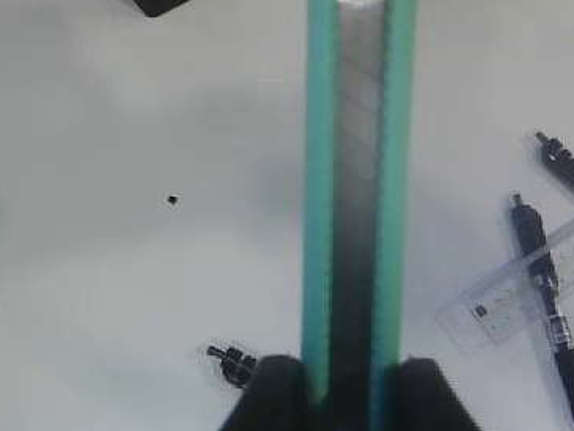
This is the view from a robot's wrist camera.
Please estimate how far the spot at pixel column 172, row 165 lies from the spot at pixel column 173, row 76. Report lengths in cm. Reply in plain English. The real-world distance between the spot at pixel column 172, row 165 and the spot at pixel column 173, row 76 is approximately 5.9 cm.
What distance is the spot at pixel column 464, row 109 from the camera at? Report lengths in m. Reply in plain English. From where the picture was taken, the spot at pixel column 464, row 109 is about 0.463 m away.
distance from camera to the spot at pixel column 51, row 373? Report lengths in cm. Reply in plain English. Measured from the camera, the spot at pixel column 51, row 373 is 38.0 cm away.
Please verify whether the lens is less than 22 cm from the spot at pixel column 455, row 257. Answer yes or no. no
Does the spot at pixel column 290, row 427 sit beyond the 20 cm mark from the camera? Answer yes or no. no
